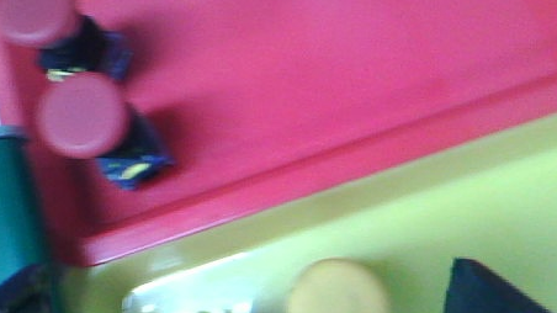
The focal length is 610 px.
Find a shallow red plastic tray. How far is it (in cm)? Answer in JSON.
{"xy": [335, 22], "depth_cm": 33.6}
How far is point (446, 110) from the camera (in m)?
0.314
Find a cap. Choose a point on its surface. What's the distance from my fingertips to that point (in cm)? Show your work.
Where the fingertips would meet: at (264, 309), depth ~ 11.7 cm
Cap: at (84, 115), depth ~ 25.5 cm
Ahead = object depth - fingertip depth = 25.5 - 11.7 = 13.8 cm
Right of the fingertips ~ -7.2 cm
Down from the fingertips ~ -4.4 cm
Distance = sqrt(ahead**2 + right**2 + down**2) = sqrt(13.8**2 + (-7.2)**2 + (-4.4)**2) = 16.2 cm
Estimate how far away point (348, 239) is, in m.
0.307
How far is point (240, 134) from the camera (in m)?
0.326
